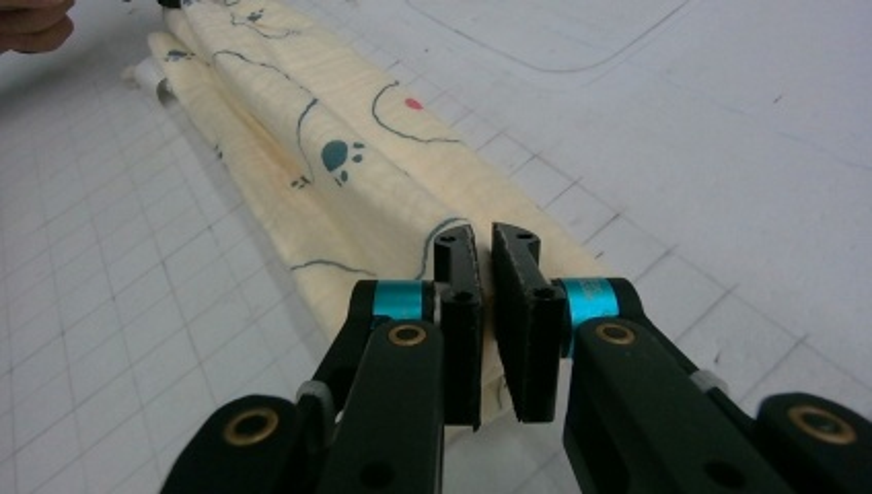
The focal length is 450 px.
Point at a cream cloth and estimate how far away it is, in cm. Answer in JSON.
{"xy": [360, 178], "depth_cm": 13.2}
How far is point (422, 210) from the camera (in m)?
0.12
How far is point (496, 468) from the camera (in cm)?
11.6
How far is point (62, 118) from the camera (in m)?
0.29
